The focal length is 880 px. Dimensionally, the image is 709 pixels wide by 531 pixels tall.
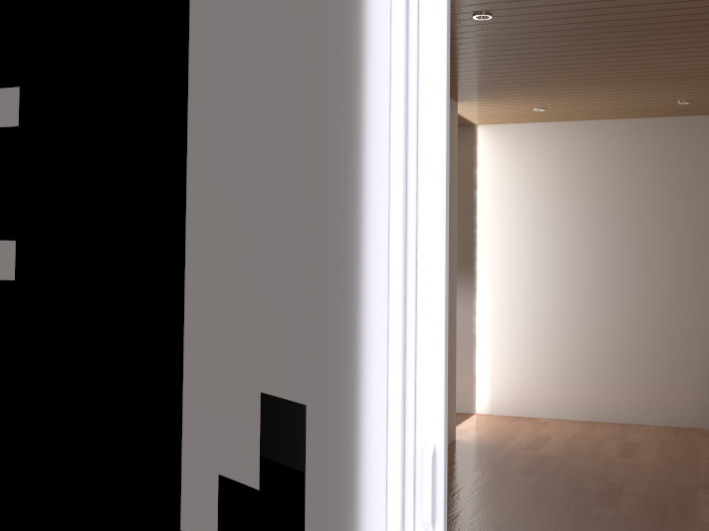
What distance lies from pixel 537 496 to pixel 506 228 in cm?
327

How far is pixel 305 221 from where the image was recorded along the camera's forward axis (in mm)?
1821

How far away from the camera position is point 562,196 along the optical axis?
26.0 ft

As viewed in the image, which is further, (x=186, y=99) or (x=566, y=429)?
(x=566, y=429)

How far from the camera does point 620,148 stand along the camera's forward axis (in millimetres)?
7709

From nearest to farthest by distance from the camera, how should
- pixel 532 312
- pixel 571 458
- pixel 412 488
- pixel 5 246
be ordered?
pixel 412 488 < pixel 5 246 < pixel 571 458 < pixel 532 312

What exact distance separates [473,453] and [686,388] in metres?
2.24

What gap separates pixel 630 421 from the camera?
25.3 ft

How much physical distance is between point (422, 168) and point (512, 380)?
6.59m

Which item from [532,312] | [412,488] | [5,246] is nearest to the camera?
[412,488]

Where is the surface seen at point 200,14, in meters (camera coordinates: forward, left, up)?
(1.91, 0.33, 0.54)

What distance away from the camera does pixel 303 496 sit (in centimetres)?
182

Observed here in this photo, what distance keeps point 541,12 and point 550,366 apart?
4252 millimetres

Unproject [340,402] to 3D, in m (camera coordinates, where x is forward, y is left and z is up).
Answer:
(1.79, 0.03, -0.27)

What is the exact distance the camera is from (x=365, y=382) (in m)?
1.77

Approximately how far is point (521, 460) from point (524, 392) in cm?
181

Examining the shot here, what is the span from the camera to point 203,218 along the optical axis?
1.91 meters

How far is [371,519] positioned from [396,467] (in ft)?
0.38

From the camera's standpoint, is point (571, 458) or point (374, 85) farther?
point (571, 458)

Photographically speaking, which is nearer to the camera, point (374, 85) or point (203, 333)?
point (374, 85)

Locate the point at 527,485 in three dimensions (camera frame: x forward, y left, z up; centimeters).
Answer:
(561, -110, -140)

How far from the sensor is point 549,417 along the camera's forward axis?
797cm

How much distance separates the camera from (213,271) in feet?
6.24
